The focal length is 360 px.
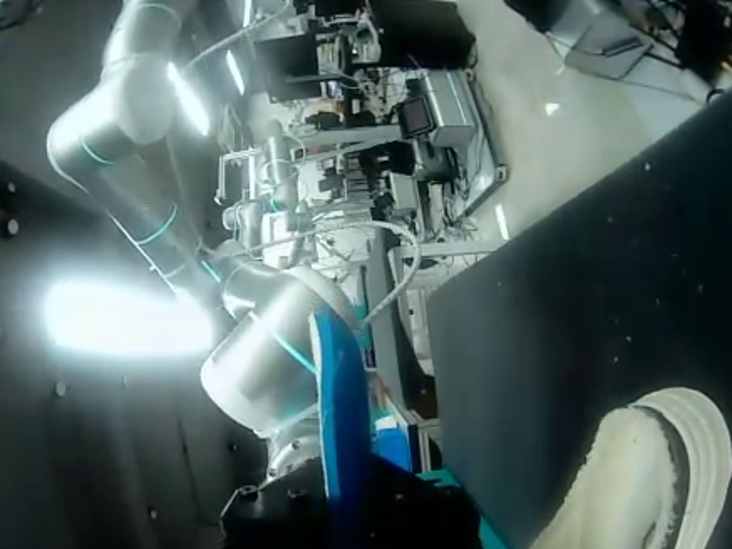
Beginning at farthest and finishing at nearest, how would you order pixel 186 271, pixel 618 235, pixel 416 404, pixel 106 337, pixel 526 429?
pixel 106 337 > pixel 416 404 > pixel 186 271 > pixel 526 429 > pixel 618 235

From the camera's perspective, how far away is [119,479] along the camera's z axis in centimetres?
173.0

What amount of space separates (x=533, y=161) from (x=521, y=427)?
1357mm

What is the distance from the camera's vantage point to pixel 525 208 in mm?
1500

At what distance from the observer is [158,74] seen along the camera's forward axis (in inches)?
14.03

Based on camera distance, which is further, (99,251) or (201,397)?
(201,397)

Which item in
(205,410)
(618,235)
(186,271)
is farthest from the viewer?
(205,410)

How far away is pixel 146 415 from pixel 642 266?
304.4cm

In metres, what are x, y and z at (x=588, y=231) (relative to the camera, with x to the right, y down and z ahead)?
(0.150, -0.033, 0.204)

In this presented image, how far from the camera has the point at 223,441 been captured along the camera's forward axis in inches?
129.66

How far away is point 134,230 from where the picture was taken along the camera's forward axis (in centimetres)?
44.1

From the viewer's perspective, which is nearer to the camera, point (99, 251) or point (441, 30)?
point (441, 30)

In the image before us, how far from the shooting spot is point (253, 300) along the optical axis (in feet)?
1.197

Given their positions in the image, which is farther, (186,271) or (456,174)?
(456,174)

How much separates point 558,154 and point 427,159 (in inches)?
42.74

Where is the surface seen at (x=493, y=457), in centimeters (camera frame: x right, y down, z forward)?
(17.0, 23.3, 39.5)

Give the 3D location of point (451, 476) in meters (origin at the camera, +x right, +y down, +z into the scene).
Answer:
(0.162, 0.362, 0.557)

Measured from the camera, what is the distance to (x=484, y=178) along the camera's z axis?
1730 mm

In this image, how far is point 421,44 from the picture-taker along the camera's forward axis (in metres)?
1.615

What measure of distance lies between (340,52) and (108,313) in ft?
7.040

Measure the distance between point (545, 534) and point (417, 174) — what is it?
7.492ft

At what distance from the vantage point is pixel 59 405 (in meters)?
1.446

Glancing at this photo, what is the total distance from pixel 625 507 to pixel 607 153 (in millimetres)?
1126
